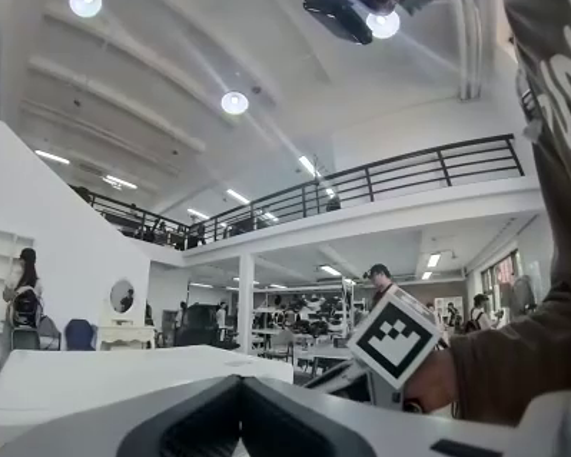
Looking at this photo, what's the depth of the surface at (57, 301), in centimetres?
Approx. 179.3 cm
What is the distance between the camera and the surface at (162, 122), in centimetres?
Approx. 430.0 cm
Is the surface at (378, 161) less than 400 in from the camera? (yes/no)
Yes
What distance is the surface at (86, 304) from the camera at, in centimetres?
Approx. 215.9 cm
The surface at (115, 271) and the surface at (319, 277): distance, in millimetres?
Approx. 4609 mm
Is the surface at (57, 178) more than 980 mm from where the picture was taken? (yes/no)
Yes
